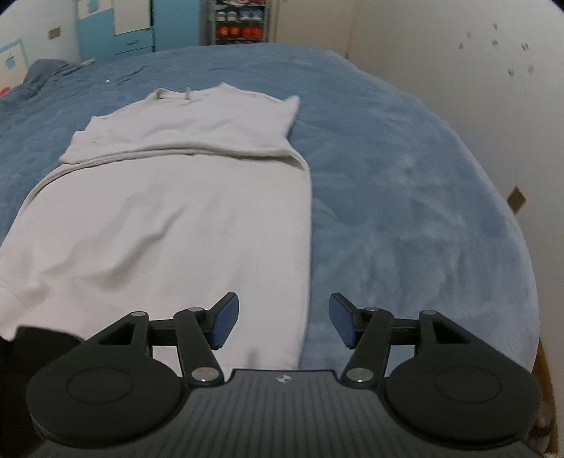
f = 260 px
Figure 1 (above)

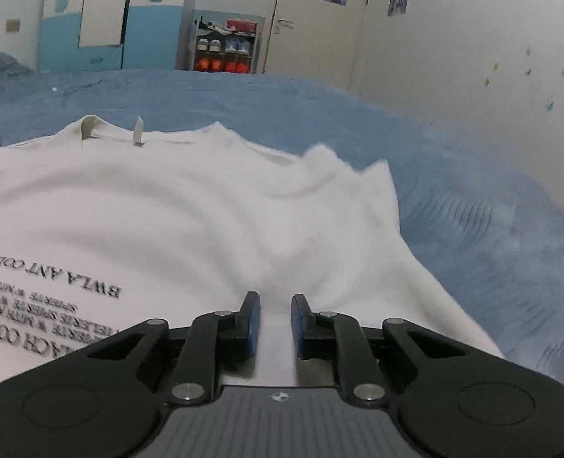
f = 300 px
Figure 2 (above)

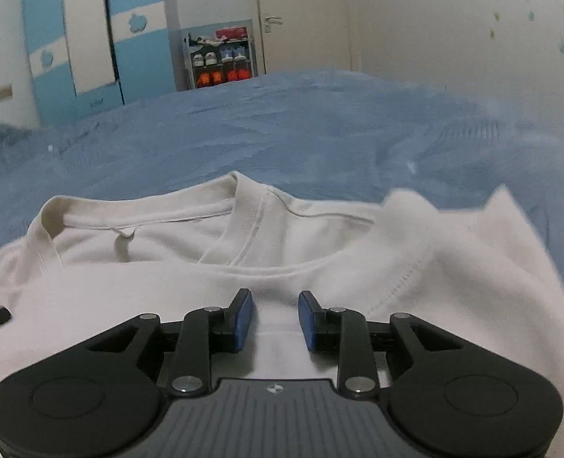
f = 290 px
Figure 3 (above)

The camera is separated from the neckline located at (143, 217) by 15.0 cm.
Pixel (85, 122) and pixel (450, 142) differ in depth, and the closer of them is pixel (450, 142).
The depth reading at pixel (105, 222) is 14.7 cm.
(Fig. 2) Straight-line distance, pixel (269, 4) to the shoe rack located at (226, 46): 53.7 cm.
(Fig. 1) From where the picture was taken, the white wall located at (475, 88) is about 86.4 cm away.
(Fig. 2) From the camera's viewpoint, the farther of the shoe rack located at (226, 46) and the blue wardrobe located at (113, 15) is the shoe rack.
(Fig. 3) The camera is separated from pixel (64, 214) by 14.8 cm.
